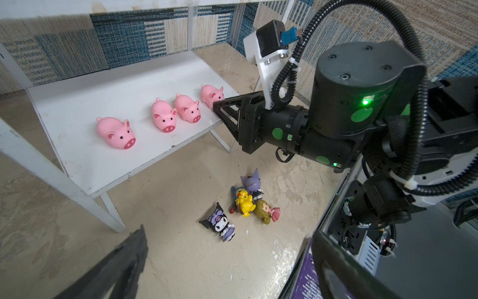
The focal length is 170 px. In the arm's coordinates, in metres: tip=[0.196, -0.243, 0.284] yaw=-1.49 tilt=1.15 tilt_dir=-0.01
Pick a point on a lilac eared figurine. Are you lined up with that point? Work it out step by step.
Lilac eared figurine: pixel (216, 221)
Going straight down, the gripper lands at: (197, 273)
Gap right in the image ≈ 0.027 m
Gap up in the image ≈ 0.075 m
Image right, in the arm's axes = (cos(yaw), sin(yaw)) = (cos(-1.49), sin(-1.49)) = (0.081, -0.997)
Image up, in the arm's axes = (-sin(yaw), cos(yaw)) = (0.997, 0.081)
Move = gap right · image right + gap up · image up = 0.027 · (0.081, -0.997) + 0.075 · (0.997, 0.081) = (0.077, -0.021) m
New position = tip + move = (0.196, -0.243) + (0.077, -0.021) = (0.273, -0.264) m
Length of the move = √(0.077² + (-0.021)²) = 0.080 m
Lined up (within 0.02 m)? 0.080 ≥ 0.02, so no
